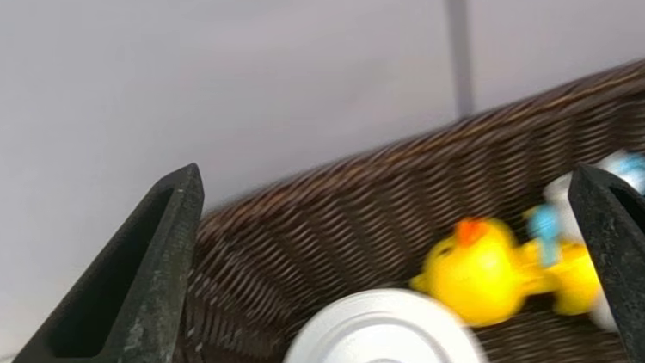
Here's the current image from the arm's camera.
Query: Does the point at (474,60) appear closer to the camera than the point at (340,6) in this picture? (Y/N)
Result: N
Query: Does the point at (70,35) appear closer to the camera than the point at (109,291) in this picture? (Y/N)
Result: N
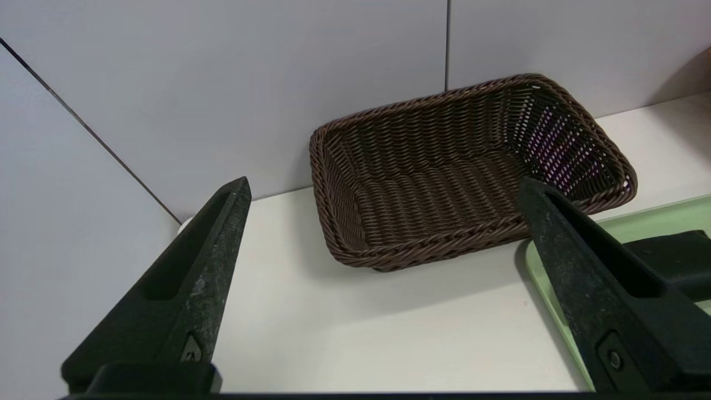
Query: Does the point at (132,81) appear closer to the camera than the point at (615,367) in this picture? (Y/N)
Result: N
Query: Does the point at (20,256) appear closer to the camera than the point at (325,90) in this picture? (Y/N)
Result: Y
